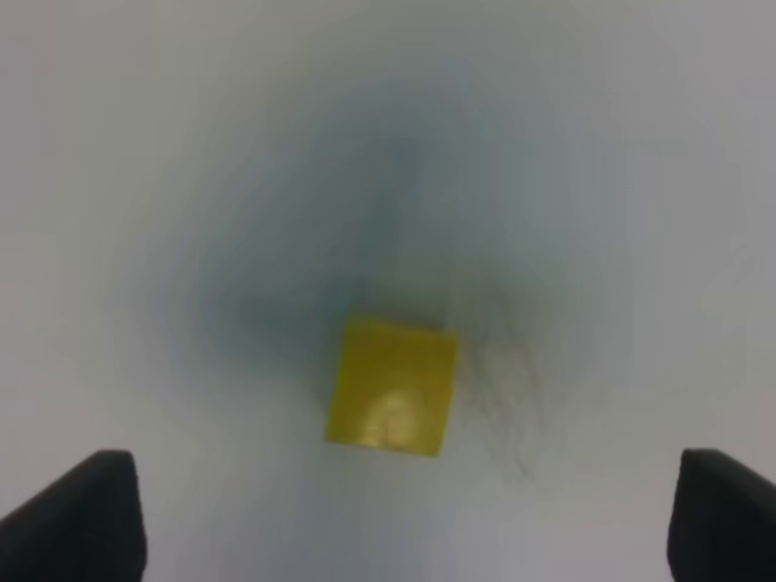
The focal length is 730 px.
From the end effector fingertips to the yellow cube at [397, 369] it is 126 mm.
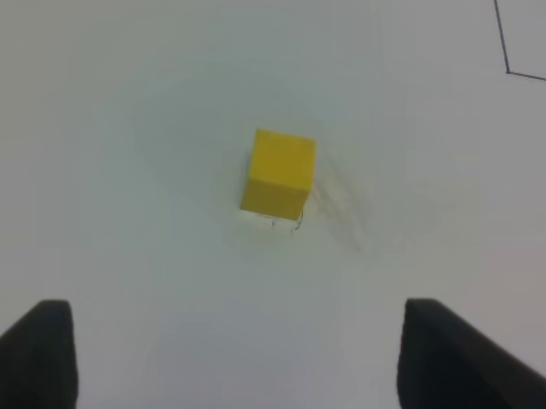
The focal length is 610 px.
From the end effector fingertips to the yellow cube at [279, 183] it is 239 mm.
